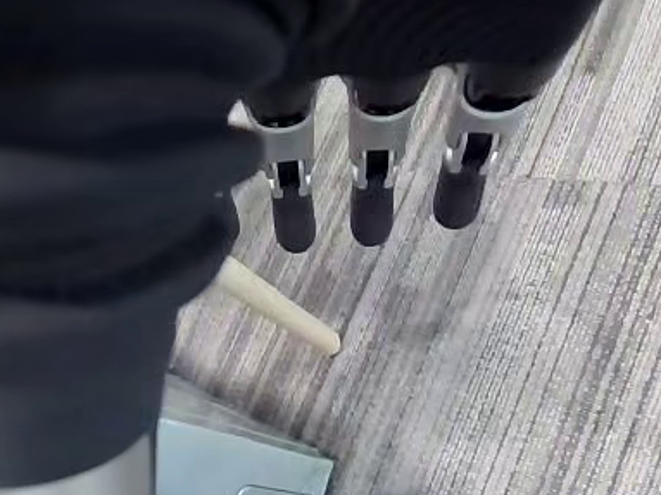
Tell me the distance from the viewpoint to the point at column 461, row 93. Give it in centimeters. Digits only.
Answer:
11.3
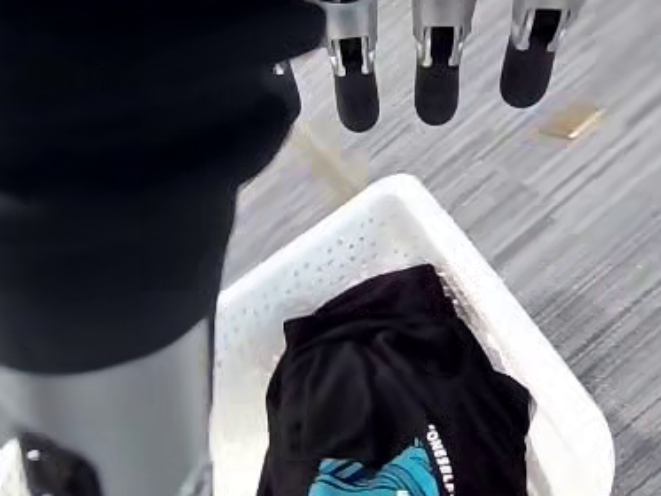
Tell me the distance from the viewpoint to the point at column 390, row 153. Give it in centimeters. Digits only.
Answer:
139.2
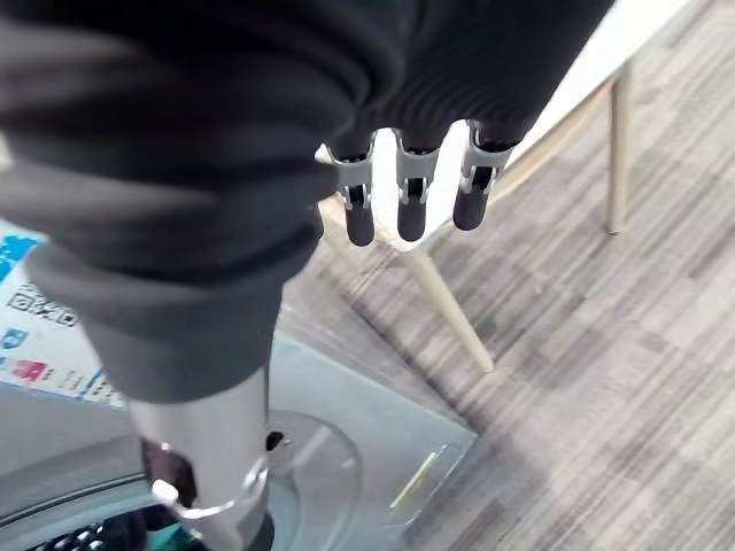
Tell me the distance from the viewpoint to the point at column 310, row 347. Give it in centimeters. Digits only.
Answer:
25.2
